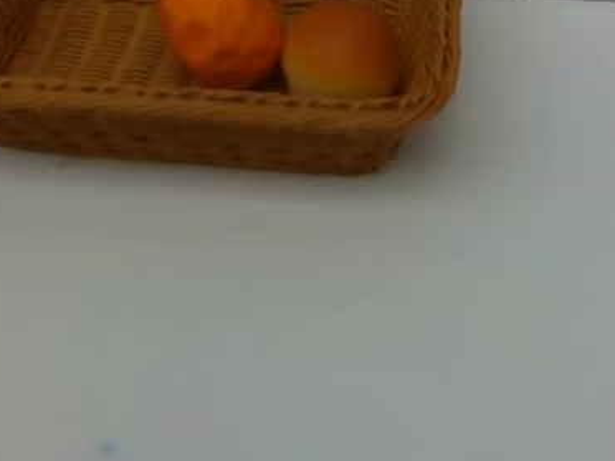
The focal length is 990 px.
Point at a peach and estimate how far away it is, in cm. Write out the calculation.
Position in the image: (341, 52)
Opposite edges: (283, 48), (399, 48)
Span in the image = 399 - 283 = 116 px
Physical span ≈ 5.9 cm
Distance from the camera = focal length × physical span / span in the image = 990 × 5.9 / 116 = 50.4 cm
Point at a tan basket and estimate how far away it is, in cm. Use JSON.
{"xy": [187, 129], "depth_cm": 47.9}
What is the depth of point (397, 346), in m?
0.425
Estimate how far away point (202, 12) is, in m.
0.501
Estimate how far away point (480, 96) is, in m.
0.544
